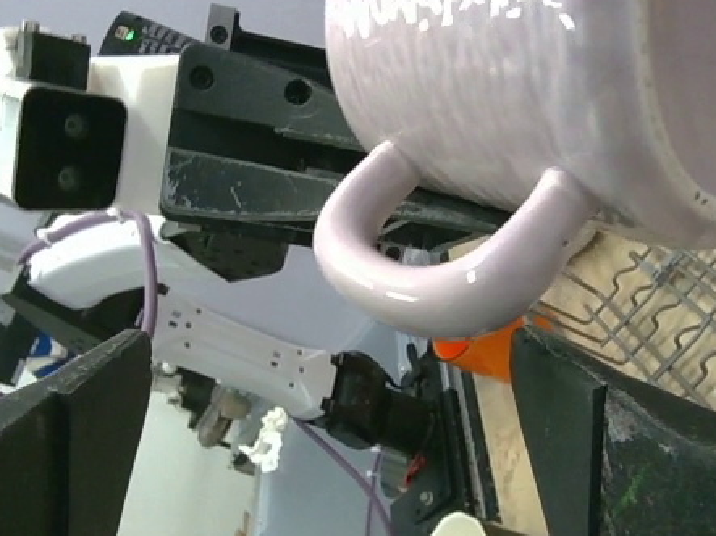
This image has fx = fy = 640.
I want to know how far the spot at pixel (648, 228) is from the camera. Report lengths in mm. Leave out the unit. 122
I want to know how far the spot at pixel (285, 357) is from the camera. Report lengths in mm. Leave out the unit. 632
I want to know how far the spot at pixel (89, 257) is from the camera. Report lengths in mm. Leave out the unit. 448
I want to know how far the spot at pixel (128, 97) is from the camera. Report lengths in mm. Leave out the unit. 225
I want to know how far the spot at pixel (657, 194) is from the camera. Report lengths in mm. Leave out the unit. 114
I want to know how far the spot at pixel (610, 86) is from the camera. Report lengths in mm. Leave out the unit. 103
Let me check the distance from the spot at pixel (128, 97) to the spot at pixel (648, 228). Report lengths in mm. Leave out the unit. 180
